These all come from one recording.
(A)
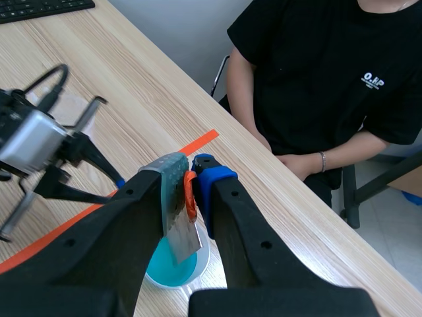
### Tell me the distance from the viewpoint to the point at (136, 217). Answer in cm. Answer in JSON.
{"result_cm": 8.4}

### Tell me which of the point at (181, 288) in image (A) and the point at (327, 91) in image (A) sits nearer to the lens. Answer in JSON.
{"result": "point at (181, 288) in image (A)"}

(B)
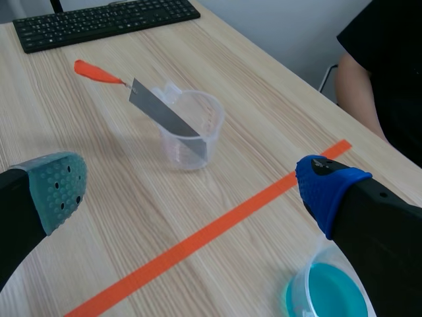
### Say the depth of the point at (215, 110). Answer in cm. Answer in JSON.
{"result_cm": 36.0}

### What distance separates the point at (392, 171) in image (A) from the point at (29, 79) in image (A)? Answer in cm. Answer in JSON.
{"result_cm": 134.5}

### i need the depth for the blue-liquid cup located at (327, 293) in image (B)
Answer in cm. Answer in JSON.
{"result_cm": 28.4}

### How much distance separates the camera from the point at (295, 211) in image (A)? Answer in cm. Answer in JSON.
{"result_cm": 50.3}

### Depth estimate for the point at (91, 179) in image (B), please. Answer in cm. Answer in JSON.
{"result_cm": 36.3}

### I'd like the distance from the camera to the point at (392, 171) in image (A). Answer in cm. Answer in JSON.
{"result_cm": 114.3}

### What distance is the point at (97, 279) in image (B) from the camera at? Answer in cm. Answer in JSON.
{"result_cm": 28.9}

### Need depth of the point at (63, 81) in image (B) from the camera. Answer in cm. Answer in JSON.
{"result_cm": 48.2}

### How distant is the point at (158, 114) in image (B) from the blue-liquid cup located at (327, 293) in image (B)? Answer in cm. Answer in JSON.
{"result_cm": 28.6}

